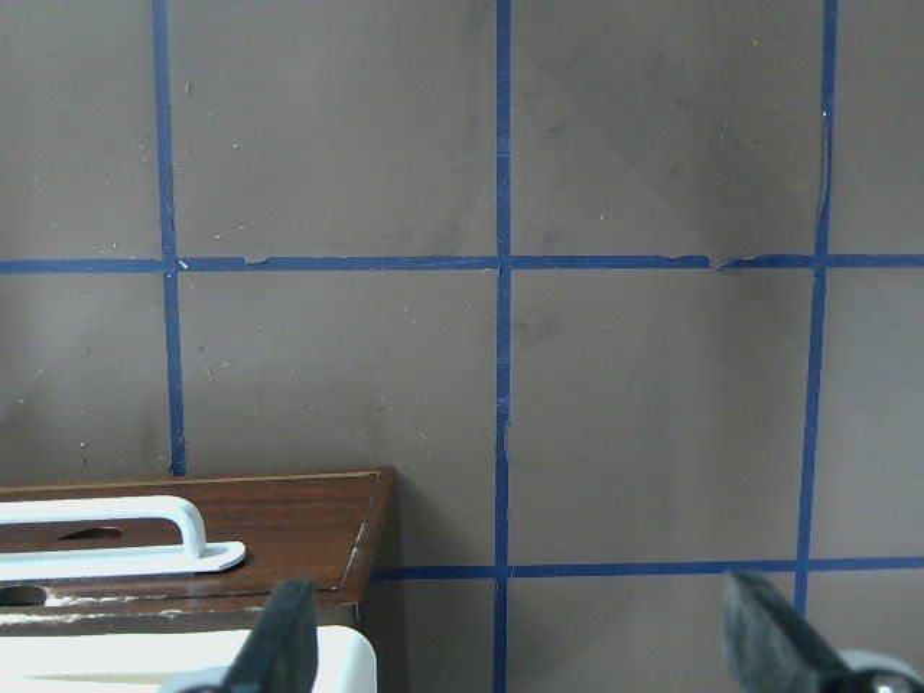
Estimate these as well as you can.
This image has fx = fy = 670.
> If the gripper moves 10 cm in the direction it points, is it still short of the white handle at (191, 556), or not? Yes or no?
Yes
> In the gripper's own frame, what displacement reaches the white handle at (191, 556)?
Left: 16.8 cm, down: 8.6 cm, forward: 21.2 cm
